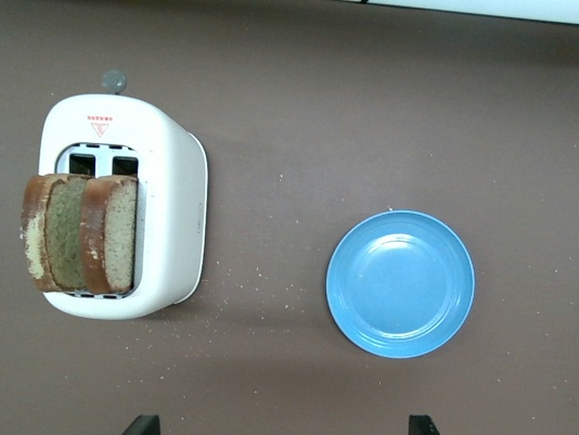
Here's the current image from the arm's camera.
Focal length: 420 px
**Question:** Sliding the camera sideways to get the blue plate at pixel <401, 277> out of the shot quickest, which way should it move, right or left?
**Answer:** left

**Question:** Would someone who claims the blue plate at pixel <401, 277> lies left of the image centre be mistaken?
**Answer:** yes

